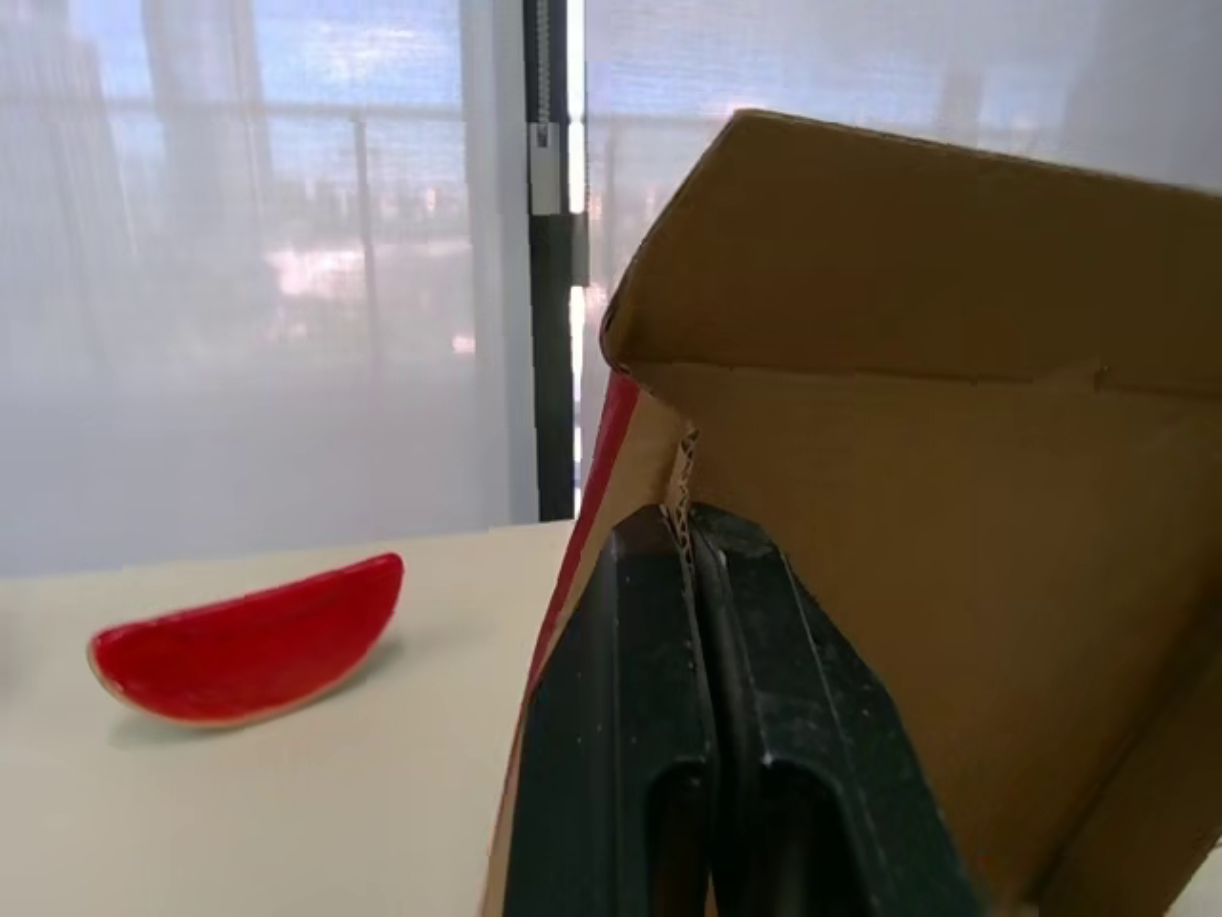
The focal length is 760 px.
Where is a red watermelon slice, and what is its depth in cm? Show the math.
Position in the image: (235, 660)
Edge pixels: (241, 596), (273, 714)
Span in the image = √((273 − 241)² + (714 − 596)²) = 122 px
Physical span ≈ 6.3 cm
Distance from the camera = focal length × physical span ÷ span in the image = 760 × 6.3 ÷ 122 = 39.2 cm
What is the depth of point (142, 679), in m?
0.34
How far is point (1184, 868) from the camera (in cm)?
22.2
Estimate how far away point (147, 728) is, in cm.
37.3
